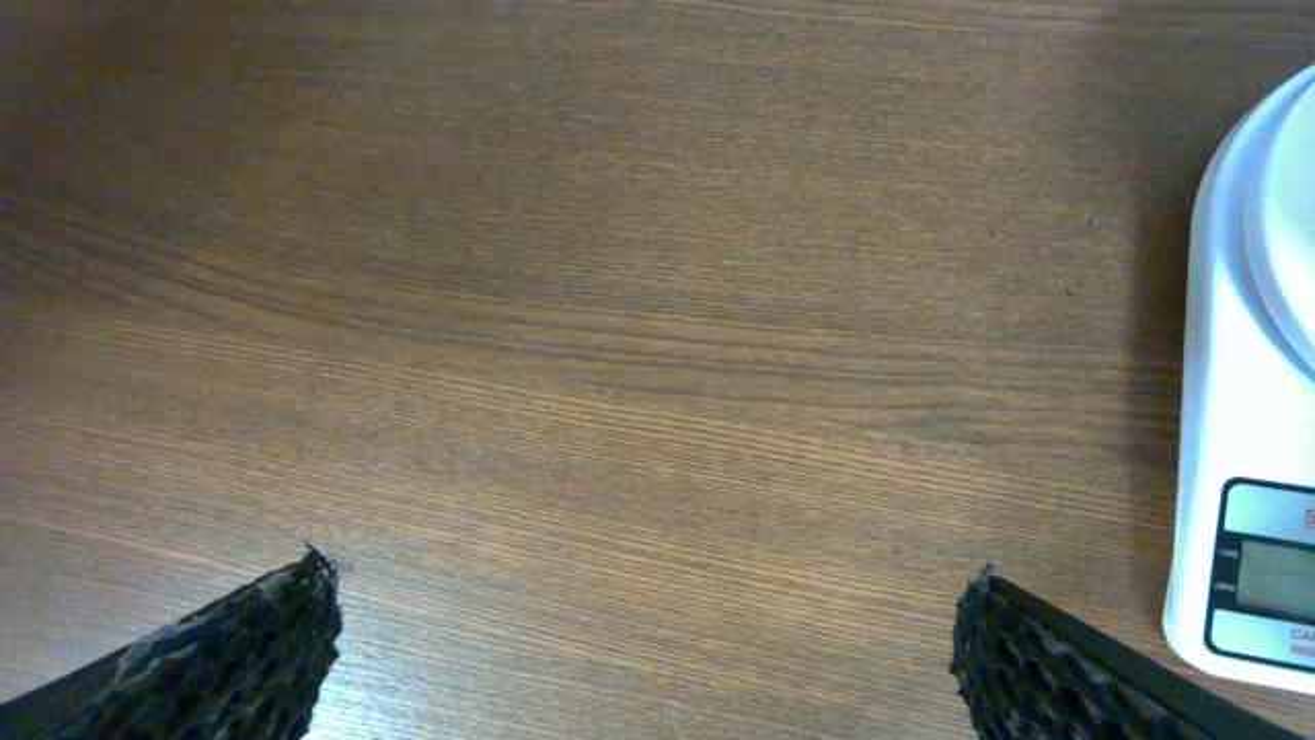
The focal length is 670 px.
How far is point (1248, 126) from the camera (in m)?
0.227
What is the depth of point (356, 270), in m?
0.291
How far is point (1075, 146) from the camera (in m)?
0.257
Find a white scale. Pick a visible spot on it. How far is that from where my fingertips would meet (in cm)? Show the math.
Where the fingertips would meet: at (652, 607), depth ≈ 9.5 cm
White scale: at (1240, 605), depth ≈ 20.5 cm
Ahead = object depth - fingertip depth = 20.5 - 9.5 = 11.0 cm
Right of the fingertips ≈ 18.1 cm
Down from the fingertips ≈ 3.9 cm
Straight-line distance = √(ahead² + right² + down²) = √(11.0² + 18.1² + 3.9²) = 21.5 cm
